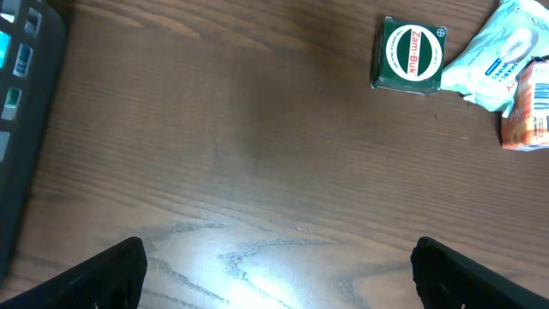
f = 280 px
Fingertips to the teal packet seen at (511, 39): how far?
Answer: About 12.4in straight-line.
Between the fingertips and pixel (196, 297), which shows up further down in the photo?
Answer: Pixel (196, 297) is further down in the photo.
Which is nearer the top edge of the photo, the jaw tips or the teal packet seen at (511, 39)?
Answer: The teal packet seen at (511, 39) is nearer the top of the photo than the jaw tips.
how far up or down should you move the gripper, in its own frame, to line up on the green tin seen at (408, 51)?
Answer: Shift 1.7in up.
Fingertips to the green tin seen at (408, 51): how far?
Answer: About 9.8in straight-line.
